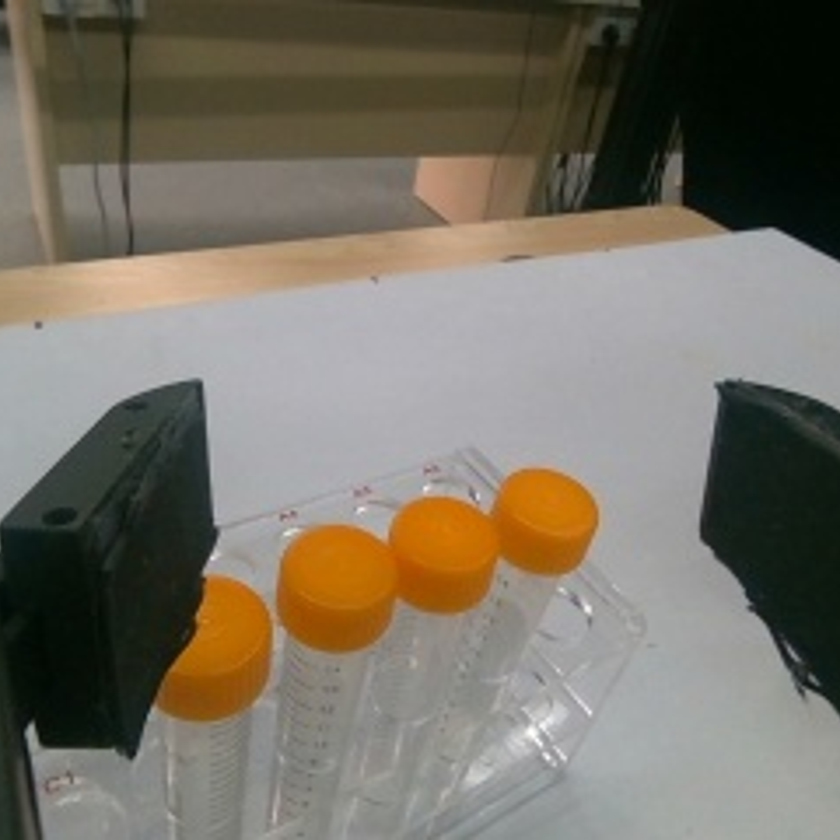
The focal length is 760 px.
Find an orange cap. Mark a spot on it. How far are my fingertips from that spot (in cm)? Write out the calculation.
Where the fingertips would meet: at (448, 433), depth: about 11.2 cm
Orange cap: at (215, 684), depth: about 11.5 cm
Ahead = object depth - fingertip depth = 11.5 - 11.2 = 0.3 cm
Right of the fingertips: about -3.5 cm
Down from the fingertips: about 3.8 cm
Distance = sqrt(ahead^2 + right^2 + down^2) = sqrt(0.3^2 + (-3.5)^2 + 3.8^2) = 5.2 cm
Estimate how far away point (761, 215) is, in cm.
135.2
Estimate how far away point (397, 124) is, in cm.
166.5
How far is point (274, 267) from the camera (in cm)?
52.2
